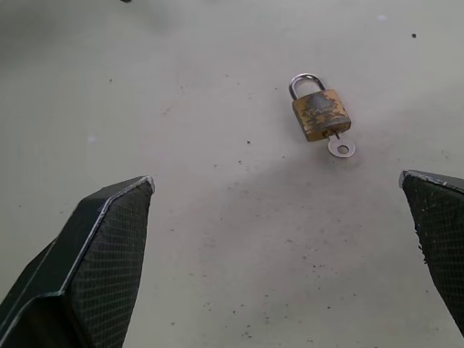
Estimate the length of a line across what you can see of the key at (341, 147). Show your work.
Real size ≈ 1.5 cm
Edges: (328, 139), (352, 154)
Apparent size = √((352 - 328)² + (154 - 139)²) = 28 px
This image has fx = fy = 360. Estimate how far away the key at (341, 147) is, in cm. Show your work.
Depth = focal length × real size / apparent size = 360 × 1.5 / 28 = 19.3 cm
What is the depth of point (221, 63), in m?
0.232
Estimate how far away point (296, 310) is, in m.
0.147
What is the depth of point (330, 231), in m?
0.163
